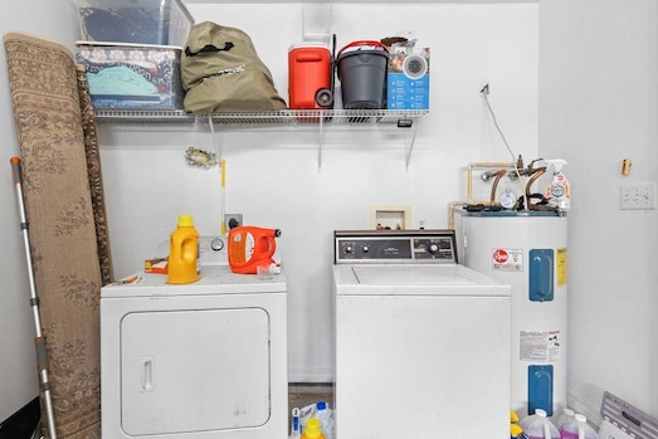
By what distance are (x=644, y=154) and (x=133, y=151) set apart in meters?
2.76

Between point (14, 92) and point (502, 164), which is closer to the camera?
point (14, 92)

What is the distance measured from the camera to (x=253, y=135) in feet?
6.69

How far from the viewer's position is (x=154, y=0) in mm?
1610

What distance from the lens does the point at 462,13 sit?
215 centimetres

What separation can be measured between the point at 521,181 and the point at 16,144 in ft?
9.18

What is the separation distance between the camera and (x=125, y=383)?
1.15 metres

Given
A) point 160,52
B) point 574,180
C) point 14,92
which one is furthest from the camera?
point 574,180

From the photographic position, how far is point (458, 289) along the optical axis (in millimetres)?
1270

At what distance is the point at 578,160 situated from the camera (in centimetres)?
193

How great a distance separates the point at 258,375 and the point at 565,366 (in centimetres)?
158

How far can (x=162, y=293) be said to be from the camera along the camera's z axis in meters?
1.17

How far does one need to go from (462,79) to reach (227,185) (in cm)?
172

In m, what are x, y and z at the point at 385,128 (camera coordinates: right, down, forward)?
(0.36, -0.60, 2.13)

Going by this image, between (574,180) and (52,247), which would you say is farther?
(574,180)

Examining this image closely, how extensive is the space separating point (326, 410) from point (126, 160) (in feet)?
6.29

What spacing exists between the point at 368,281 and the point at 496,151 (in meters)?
1.48

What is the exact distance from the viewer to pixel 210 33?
5.01 ft

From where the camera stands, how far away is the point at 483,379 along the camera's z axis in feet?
4.23

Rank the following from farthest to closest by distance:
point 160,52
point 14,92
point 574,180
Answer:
1. point 574,180
2. point 160,52
3. point 14,92

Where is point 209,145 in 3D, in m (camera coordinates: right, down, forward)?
(-0.80, -0.49, 2.02)

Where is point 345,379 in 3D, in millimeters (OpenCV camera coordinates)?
(55, 620, 1261)

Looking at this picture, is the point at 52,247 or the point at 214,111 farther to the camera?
the point at 214,111
